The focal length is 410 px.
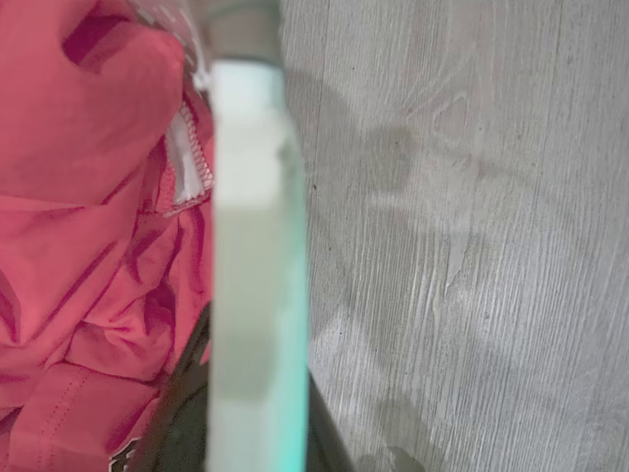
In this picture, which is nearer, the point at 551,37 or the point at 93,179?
the point at 93,179

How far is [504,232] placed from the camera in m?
0.39

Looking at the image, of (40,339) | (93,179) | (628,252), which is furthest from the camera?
(628,252)

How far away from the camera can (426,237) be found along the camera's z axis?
1.271 feet

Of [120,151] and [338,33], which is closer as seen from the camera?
[120,151]

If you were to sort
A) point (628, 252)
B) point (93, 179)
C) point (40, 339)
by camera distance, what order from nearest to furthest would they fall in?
point (93, 179) → point (40, 339) → point (628, 252)

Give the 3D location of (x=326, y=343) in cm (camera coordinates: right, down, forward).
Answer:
(1.0, 10.4, 39.8)

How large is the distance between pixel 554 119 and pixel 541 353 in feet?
0.66

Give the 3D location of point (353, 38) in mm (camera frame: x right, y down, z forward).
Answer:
(35, -182, 389)

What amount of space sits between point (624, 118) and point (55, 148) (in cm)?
44.3

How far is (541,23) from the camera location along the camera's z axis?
38.9 cm

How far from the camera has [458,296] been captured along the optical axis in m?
0.39

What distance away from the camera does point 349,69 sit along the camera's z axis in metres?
0.39

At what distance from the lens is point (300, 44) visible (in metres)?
0.39

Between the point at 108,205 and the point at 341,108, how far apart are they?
29.0 centimetres

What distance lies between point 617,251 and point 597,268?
0.071ft

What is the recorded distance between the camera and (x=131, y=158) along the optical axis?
0.439 feet

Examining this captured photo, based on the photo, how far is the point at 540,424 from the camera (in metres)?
0.39

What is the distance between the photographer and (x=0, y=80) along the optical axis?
0.336 feet

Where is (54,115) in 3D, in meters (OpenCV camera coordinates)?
(-0.077, -0.036, 0.110)

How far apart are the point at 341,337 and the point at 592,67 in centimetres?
32.0

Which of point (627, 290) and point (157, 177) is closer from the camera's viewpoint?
point (157, 177)

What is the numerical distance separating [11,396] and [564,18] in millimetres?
492
